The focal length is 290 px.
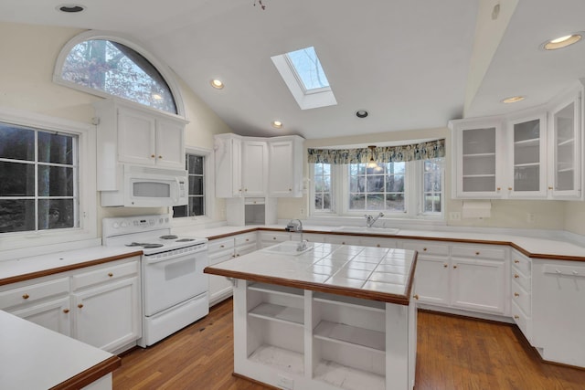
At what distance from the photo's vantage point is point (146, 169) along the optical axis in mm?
2922

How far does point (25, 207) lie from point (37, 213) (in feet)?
0.32

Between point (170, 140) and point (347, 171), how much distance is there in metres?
2.65

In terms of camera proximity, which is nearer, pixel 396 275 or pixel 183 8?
pixel 396 275

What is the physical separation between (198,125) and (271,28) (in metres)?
1.76

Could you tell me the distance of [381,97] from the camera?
3.37 m

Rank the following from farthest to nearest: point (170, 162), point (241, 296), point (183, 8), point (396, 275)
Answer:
1. point (170, 162)
2. point (183, 8)
3. point (241, 296)
4. point (396, 275)

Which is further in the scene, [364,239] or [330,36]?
[364,239]

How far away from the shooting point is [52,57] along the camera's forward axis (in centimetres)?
244

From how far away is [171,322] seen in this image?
2703mm

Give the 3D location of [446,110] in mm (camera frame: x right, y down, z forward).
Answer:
(1840, -1016, 3408)

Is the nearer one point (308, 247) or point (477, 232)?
point (308, 247)

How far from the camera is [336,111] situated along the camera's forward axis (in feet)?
12.3

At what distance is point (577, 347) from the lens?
224cm

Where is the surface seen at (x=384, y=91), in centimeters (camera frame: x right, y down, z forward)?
(105, -119, 328)

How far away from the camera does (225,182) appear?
4.11 m

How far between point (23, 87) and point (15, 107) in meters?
0.18

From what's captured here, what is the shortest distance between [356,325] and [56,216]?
2685mm

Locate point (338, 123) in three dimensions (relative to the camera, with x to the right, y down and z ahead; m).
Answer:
(0.65, -1.00, 4.01)

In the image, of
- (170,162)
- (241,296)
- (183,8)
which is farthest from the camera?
(170,162)

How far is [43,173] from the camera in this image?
2451 mm

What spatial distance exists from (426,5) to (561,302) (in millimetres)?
2607

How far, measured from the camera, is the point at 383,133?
407 cm
